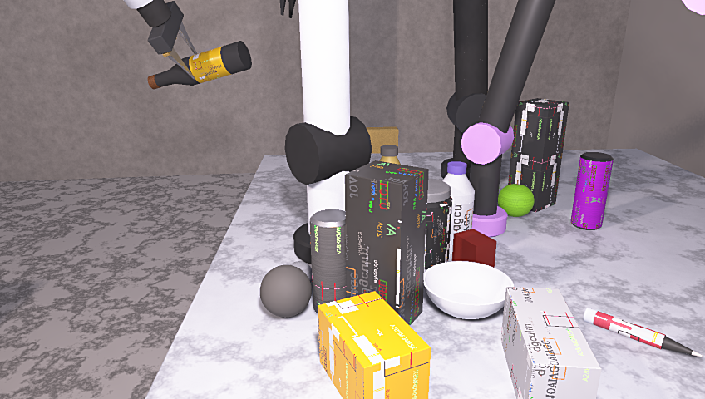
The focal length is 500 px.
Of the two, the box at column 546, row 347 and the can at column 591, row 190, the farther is the can.
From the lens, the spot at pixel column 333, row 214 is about 631 millimetres away.
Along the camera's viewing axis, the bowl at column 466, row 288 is 701 millimetres out.
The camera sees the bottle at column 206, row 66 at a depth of 1053 millimetres.
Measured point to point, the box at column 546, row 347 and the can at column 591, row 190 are 497 millimetres apart.
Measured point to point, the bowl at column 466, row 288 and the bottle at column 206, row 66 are 707 millimetres apart.
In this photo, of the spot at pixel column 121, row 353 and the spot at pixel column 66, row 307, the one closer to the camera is the spot at pixel column 121, row 353.
